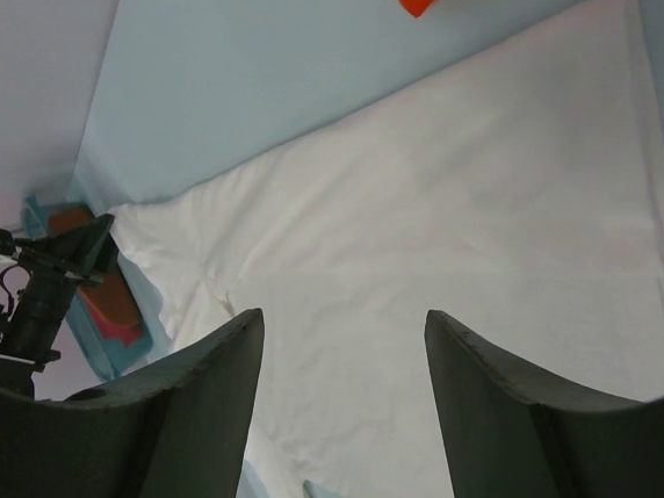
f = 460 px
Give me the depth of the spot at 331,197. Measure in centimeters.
34.5 centimeters
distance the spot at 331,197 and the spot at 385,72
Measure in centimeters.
10.7 centimeters
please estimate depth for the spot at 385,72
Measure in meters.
0.271 meters
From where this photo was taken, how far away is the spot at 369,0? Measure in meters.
0.260 meters
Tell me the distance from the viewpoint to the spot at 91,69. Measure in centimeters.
51.3 centimeters
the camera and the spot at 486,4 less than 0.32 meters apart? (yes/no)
Yes
